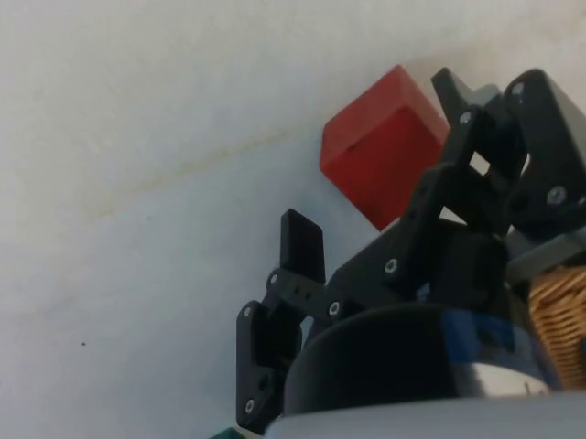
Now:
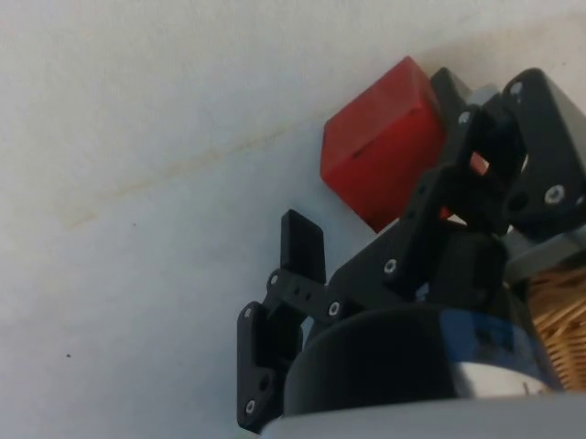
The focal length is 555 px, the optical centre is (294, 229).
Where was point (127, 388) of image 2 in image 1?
[136, 378]
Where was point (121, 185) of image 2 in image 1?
[137, 181]
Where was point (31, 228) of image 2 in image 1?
[52, 222]
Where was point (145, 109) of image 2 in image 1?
[161, 111]
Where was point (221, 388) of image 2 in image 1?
[225, 378]
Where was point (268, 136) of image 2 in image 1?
[273, 136]
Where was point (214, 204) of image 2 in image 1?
[222, 199]
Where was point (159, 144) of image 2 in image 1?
[173, 144]
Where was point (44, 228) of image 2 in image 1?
[64, 222]
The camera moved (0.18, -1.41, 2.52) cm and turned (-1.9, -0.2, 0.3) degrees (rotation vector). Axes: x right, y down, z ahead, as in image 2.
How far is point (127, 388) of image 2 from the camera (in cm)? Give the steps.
Same point in image 1: (136, 378)
Lens distortion: small
With the camera's turn undone = (136, 378) rotated by (1.9, 0.2, -0.3) degrees = (140, 359)
Shift in y = 359 - 388 = -29 px
Pixels from centre = 359 - 229 = 130 px
Depth = (focal length * move down - pixels from centre * move ahead) / shift = (555 * (-1.41) - 130 * 2.52) / (-29) = (-782.55 - 327.6) / (-29) = -1110.15 / (-29) = 38.3 cm
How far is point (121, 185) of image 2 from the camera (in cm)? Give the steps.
Same point in image 1: (137, 181)
Lens distortion: small
With the camera's turn undone = (137, 181) rotated by (1.9, 0.2, -0.3) degrees = (138, 163)
Shift in y = 163 - 185 = -22 px
Pixels from centre = 163 - 229 = -66 px
Depth = (focal length * move down - pixels from centre * move ahead) / shift = (555 * (-1.41) - (-66) * 2.52) / (-22) = (-782.55 - (-166.32)) / (-22) = -616.23 / (-22) = 28.0 cm
